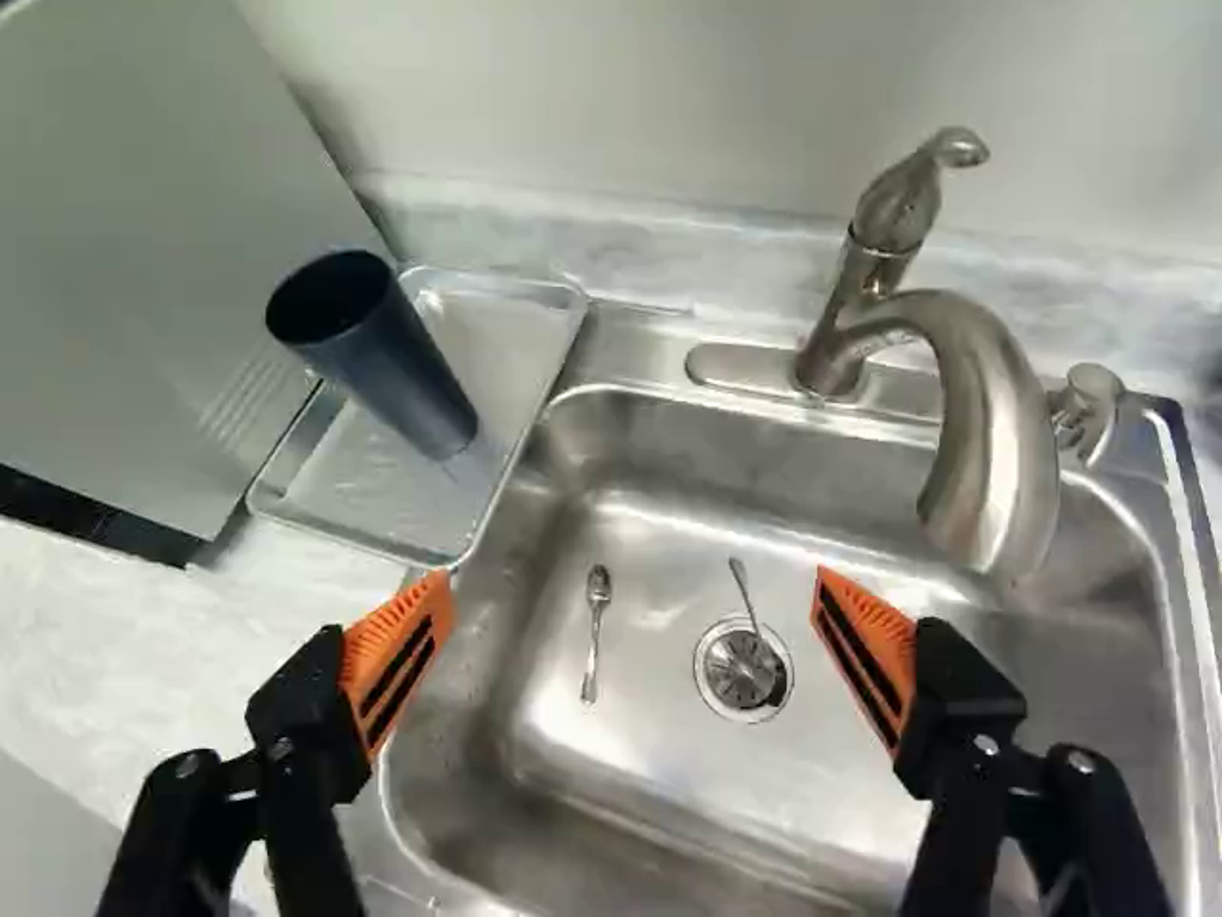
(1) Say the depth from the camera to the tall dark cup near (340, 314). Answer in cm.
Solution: Approx. 34.8 cm.
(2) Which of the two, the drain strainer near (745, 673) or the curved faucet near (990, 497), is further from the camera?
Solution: The drain strainer.
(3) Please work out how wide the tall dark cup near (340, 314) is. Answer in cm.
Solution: Approx. 7.2 cm.
